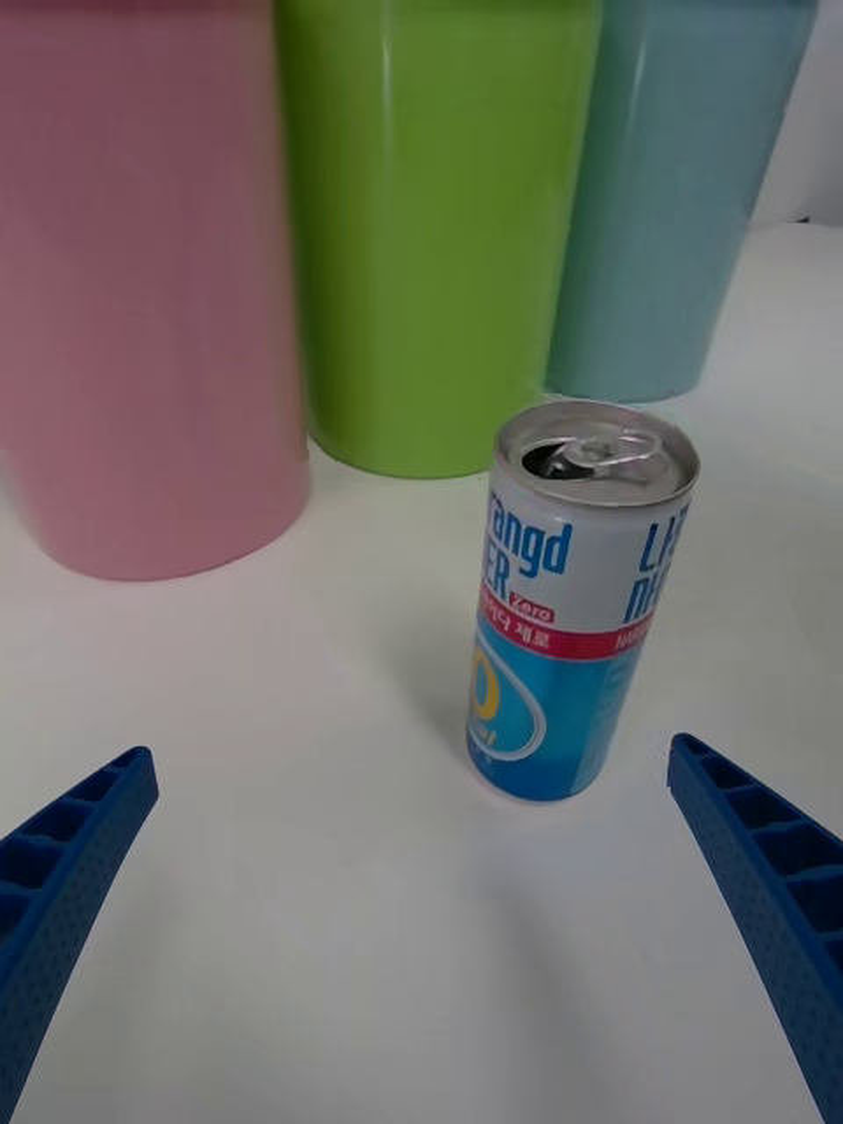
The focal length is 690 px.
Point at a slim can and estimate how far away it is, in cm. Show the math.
Position in the image: (573, 598)
Edge pixels: (481, 577), (651, 624)
Apparent span = √((651 - 481)² + (624 - 577)²) = 176 px
Real span ≈ 5.0 cm
Distance = focal length · real span / apparent span = 690 · 5.0 / 176 = 19.6 cm
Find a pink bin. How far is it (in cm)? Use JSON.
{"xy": [141, 281], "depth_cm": 24.5}
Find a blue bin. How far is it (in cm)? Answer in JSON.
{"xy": [675, 183], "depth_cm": 38.2}
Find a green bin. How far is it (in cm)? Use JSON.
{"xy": [431, 222], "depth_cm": 30.9}
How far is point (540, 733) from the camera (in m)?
0.216
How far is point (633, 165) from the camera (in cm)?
38.0
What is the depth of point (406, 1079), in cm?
17.7
